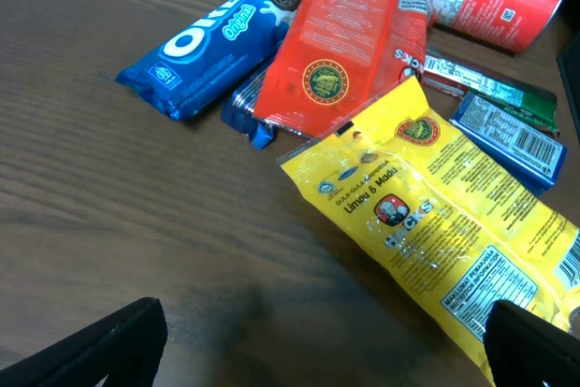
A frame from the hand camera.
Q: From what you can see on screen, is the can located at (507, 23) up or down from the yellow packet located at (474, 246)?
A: Up
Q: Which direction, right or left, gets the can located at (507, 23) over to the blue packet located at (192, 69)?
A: Left
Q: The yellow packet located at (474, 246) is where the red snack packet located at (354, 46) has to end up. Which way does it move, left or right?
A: Right
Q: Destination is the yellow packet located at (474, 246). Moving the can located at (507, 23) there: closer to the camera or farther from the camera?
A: Closer
